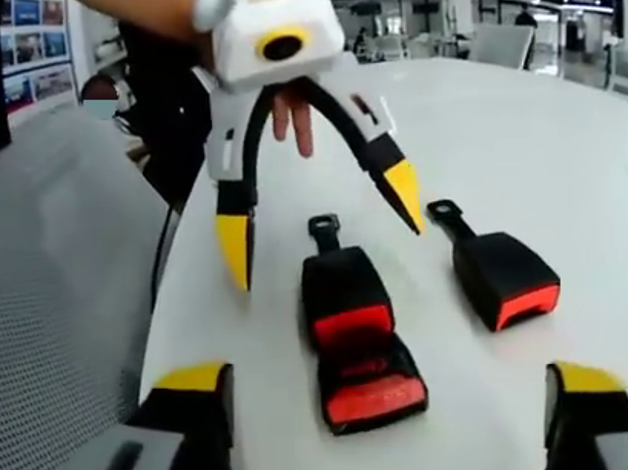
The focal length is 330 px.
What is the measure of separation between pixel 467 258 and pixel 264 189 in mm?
272

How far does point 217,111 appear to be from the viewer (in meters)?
0.194

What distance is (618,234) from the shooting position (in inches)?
7.74

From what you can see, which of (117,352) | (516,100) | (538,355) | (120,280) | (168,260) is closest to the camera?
(538,355)

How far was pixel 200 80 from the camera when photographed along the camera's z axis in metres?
0.998

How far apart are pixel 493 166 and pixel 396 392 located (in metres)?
0.319

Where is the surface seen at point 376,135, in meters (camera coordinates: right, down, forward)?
(0.037, -0.061, 0.189)

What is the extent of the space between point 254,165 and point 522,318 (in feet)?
0.651

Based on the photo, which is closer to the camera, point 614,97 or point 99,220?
point 99,220

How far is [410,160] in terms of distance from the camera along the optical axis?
0.395m

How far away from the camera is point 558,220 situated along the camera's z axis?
9.25 inches

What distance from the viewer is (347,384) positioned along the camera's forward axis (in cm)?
13.5

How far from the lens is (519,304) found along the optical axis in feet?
0.503

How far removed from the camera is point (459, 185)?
320 millimetres

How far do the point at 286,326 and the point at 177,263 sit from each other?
0.149 metres

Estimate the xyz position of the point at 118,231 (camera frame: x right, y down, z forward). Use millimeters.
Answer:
(-200, -2, 287)

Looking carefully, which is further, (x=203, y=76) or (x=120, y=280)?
(x=203, y=76)

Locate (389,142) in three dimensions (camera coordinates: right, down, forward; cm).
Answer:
(4.5, -5.7, 18.9)

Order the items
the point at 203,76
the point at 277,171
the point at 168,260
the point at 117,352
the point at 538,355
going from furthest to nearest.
the point at 203,76, the point at 277,171, the point at 168,260, the point at 117,352, the point at 538,355

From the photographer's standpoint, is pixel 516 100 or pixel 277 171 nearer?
pixel 277 171

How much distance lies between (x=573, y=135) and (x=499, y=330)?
1.453 ft

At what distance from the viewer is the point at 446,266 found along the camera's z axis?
22.4 centimetres

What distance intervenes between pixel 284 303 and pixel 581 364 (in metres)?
0.199
